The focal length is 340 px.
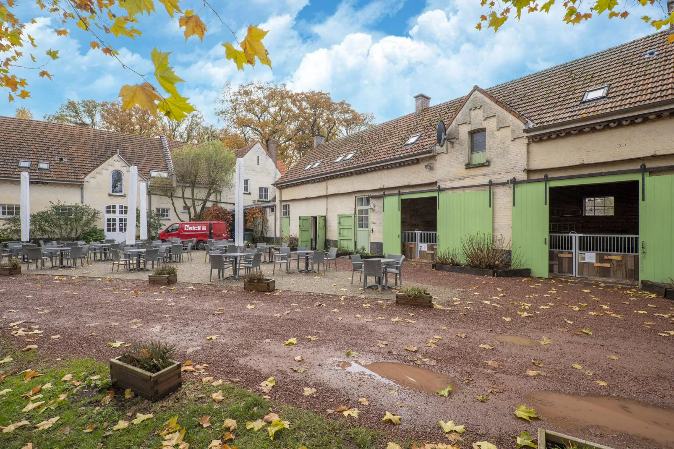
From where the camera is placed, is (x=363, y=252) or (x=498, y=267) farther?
(x=363, y=252)

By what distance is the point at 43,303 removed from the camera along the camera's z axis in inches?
290

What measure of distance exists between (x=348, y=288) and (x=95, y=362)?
6.04 meters

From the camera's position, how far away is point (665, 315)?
21.6ft

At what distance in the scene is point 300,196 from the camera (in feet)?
72.6

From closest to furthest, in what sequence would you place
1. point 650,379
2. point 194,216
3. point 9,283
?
point 650,379
point 9,283
point 194,216

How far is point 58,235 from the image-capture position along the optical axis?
21625 millimetres

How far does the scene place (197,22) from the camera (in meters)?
2.85

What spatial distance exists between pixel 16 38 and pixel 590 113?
13.0m

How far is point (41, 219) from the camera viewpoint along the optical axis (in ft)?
67.7

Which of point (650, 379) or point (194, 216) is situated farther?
point (194, 216)

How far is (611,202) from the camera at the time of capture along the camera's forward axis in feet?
52.9

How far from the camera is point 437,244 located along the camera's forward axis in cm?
1423

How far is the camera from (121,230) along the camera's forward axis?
2472cm

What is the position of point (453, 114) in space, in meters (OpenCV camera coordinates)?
(4.87, -4.59, 14.11)

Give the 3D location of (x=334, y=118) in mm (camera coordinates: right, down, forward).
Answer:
(-291, -11273, 36188)

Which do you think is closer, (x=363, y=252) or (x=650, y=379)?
(x=650, y=379)

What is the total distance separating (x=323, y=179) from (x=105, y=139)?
63.9 feet

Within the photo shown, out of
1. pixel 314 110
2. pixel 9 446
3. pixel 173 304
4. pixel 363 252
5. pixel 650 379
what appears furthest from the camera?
pixel 314 110

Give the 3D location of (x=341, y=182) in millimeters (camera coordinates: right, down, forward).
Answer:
(247, -2367, 19016)

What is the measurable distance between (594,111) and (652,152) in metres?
1.93

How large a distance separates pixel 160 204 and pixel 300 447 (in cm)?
2823

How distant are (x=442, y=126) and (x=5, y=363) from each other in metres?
13.8
